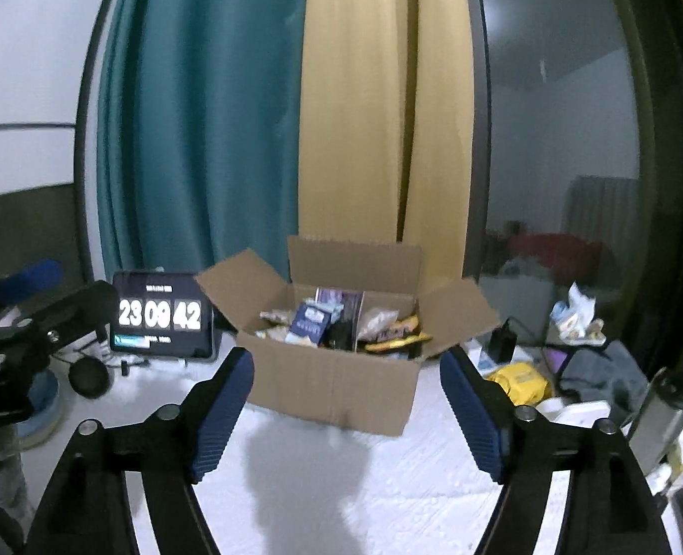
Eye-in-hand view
Measured from the camera, is the point at (x=236, y=97) farther than the point at (x=499, y=259)?
Answer: No
Check whether the point at (x=249, y=141) lies at a greater depth than the point at (x=591, y=135).
Answer: No
Relative to the camera, is the point at (x=368, y=154) nearer than the point at (x=607, y=296)?
Answer: Yes
the depth at the point at (x=298, y=157)? A rough figure will do.
Answer: 546 mm
